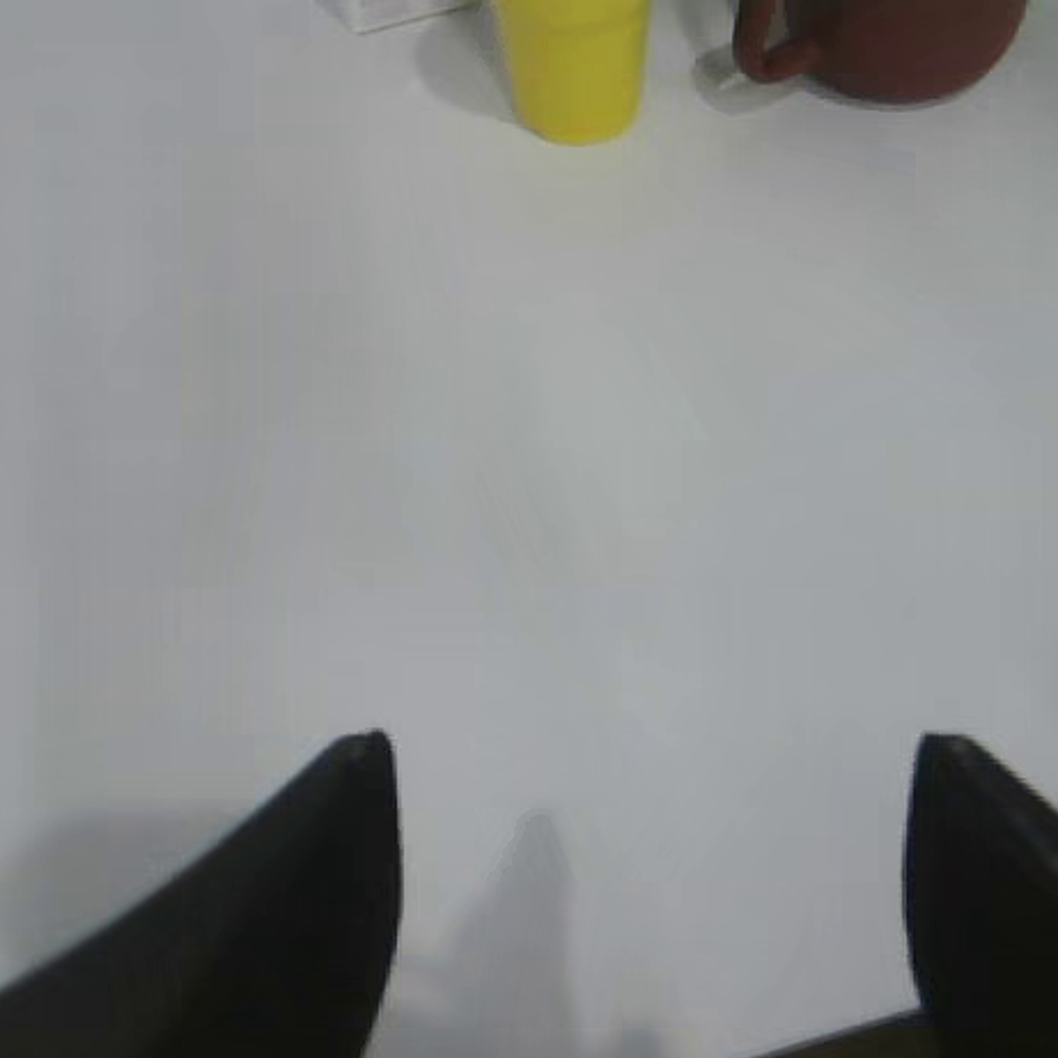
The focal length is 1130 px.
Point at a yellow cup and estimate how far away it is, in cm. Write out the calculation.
Position in the image: (572, 51)
Edge pixels: (510, 72), (641, 72)
Size in pixels = 641 - 510 = 131 px
Real size ≈ 4.6 cm
Distance from the camera = focal length × real size / size in pixels = 1130 × 4.6 / 131 = 39.7 cm
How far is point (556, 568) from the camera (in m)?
0.316
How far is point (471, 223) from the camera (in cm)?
39.3
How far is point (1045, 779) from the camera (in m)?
0.283
